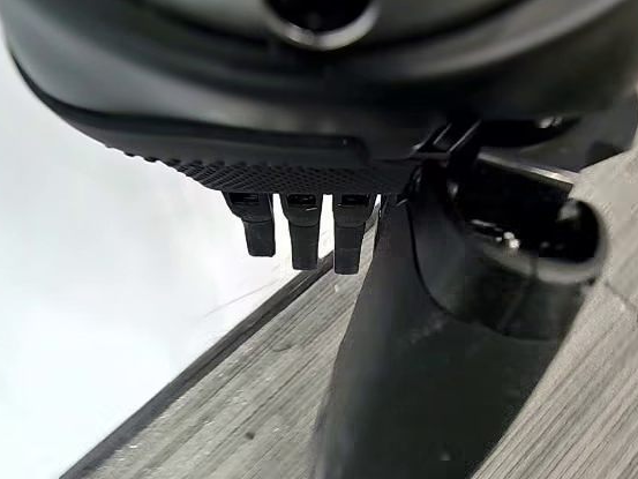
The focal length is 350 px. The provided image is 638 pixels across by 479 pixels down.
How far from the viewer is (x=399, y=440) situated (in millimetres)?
69

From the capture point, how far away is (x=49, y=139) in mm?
165

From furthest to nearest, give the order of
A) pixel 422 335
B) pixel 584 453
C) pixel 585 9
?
1. pixel 584 453
2. pixel 422 335
3. pixel 585 9

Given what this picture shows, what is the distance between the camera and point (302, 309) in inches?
21.90

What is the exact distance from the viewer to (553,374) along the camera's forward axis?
1.690 feet

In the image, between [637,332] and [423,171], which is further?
[637,332]

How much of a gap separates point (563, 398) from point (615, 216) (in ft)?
1.10

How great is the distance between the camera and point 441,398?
0.201 ft

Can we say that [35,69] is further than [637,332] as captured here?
No

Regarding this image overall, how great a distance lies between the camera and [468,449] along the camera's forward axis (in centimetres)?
6.4

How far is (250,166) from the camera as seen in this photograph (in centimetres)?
7.4

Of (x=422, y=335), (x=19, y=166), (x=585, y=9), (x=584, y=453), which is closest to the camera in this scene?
(x=585, y=9)

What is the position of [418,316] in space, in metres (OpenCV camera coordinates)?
(0.018, 0.014, 0.061)

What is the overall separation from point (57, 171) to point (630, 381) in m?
0.73

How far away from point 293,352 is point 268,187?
484 mm

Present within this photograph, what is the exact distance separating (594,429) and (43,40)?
692 millimetres

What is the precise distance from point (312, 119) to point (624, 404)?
0.69 m

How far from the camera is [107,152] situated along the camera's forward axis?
0.19 m

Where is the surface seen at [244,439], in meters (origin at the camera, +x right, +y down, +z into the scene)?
(-0.107, 0.287, 0.497)

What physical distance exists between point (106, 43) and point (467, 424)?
0.267 feet

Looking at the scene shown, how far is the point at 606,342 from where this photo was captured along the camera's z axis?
1.728ft

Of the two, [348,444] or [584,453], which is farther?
[584,453]

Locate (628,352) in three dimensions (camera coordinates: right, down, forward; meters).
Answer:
(0.485, 0.177, 0.519)
